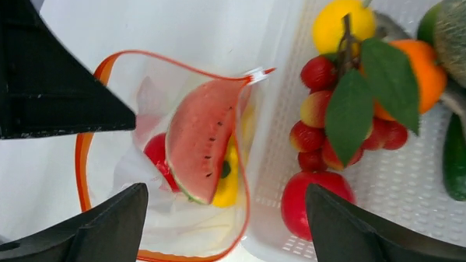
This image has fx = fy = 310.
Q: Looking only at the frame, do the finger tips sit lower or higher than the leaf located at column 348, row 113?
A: lower
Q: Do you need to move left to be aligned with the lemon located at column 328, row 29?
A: nope
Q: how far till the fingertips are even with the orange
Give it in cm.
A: about 13.8 cm
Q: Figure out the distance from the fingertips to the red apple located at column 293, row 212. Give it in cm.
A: about 17.6 cm
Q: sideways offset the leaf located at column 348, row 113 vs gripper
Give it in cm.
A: right 10.9 cm
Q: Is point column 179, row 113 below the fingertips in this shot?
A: nope
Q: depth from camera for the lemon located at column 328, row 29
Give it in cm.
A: about 31.8 cm
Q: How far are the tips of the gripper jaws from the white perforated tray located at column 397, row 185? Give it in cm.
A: about 27.9 cm
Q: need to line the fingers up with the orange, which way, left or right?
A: right
